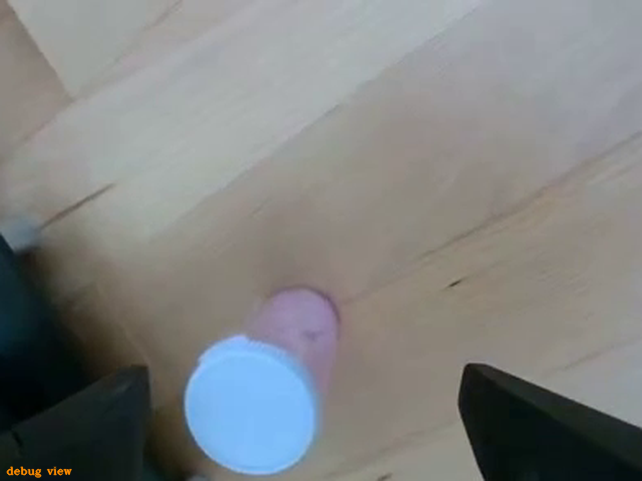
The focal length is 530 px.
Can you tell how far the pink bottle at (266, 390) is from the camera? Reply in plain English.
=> In camera coordinates, the pink bottle at (266, 390) has a depth of 10.0 centimeters.
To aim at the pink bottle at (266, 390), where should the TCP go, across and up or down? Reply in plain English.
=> Along its own axes, the gripper should go toward the pink bottle at (266, 390) by 0.7 centimeters left and 0.5 centimeters up.
